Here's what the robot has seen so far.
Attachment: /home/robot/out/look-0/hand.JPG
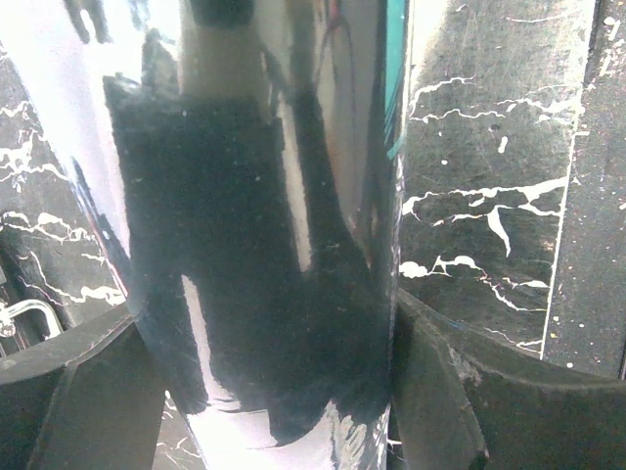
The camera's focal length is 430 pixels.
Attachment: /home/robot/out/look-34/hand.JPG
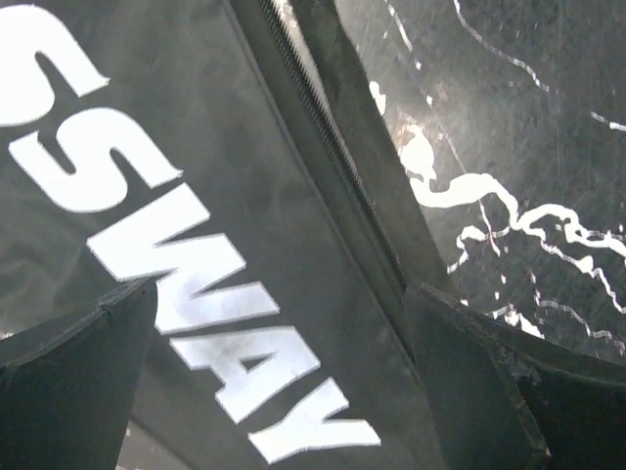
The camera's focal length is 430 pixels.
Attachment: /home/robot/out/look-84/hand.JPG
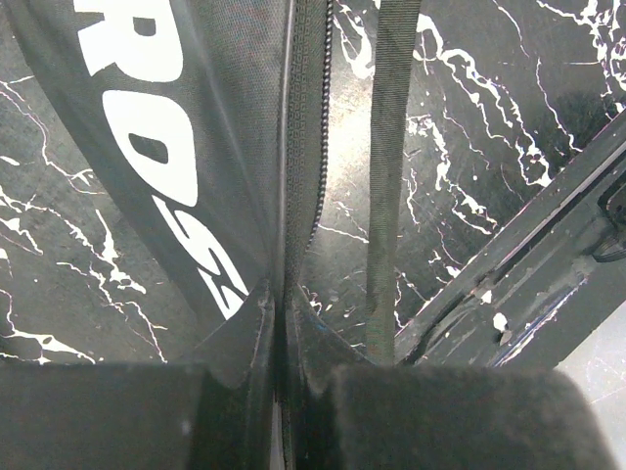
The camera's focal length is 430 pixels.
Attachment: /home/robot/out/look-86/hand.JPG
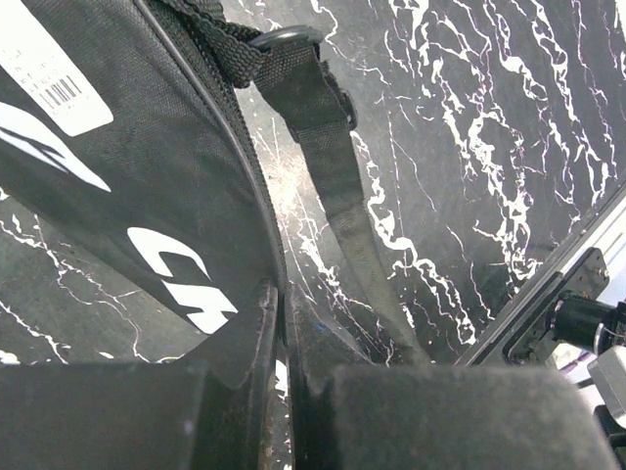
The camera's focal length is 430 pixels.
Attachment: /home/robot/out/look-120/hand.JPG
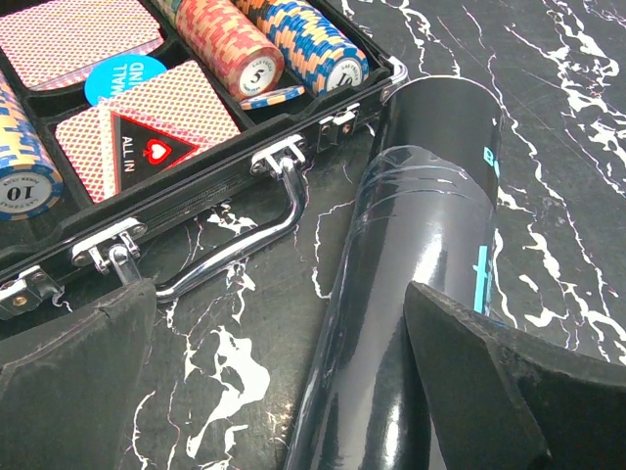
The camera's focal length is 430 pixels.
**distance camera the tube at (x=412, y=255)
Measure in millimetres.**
170 mm

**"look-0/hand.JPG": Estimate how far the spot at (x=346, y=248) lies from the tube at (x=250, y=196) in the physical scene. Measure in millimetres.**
22 mm

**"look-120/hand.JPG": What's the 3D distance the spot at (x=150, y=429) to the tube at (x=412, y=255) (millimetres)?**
137 mm

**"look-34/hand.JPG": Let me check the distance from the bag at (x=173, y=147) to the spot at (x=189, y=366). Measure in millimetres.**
96 mm

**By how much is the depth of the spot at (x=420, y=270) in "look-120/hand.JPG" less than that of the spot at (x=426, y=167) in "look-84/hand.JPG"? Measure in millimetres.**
156 mm

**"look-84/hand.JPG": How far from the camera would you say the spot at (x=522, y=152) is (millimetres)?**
345 mm

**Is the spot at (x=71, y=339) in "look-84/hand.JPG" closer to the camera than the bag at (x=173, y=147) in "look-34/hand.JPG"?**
no

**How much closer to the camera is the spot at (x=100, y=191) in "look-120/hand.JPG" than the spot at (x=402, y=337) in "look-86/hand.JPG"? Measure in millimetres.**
224 mm

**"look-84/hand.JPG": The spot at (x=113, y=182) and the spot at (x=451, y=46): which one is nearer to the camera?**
the spot at (x=113, y=182)

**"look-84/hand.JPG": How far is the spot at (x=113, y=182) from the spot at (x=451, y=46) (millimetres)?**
248 mm

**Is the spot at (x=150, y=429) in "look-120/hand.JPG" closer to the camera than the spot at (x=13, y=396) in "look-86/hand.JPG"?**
no

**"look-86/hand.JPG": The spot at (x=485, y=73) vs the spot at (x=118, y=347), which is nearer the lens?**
the spot at (x=118, y=347)

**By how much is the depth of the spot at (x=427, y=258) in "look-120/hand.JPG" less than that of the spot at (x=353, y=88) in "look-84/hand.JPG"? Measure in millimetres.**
123 mm

